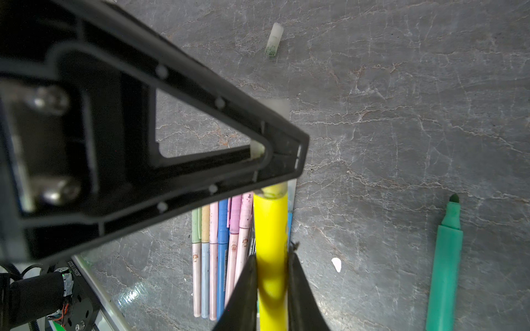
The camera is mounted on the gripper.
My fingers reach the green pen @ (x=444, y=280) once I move 13.3 centimeters right, 5.5 centimeters down and 2.6 centimeters forward.
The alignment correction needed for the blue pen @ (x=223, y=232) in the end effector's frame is 5.6 centimeters left and 9.1 centimeters down.
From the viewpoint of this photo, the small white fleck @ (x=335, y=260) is 18.6 centimeters away.
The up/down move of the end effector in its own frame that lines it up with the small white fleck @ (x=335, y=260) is 8.0 centimeters down.
